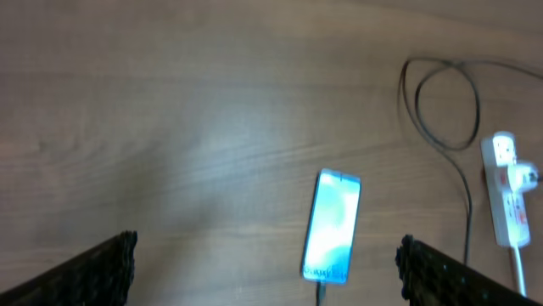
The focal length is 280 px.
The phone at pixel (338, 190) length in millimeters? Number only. 164
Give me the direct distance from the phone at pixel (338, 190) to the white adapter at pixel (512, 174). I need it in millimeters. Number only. 332
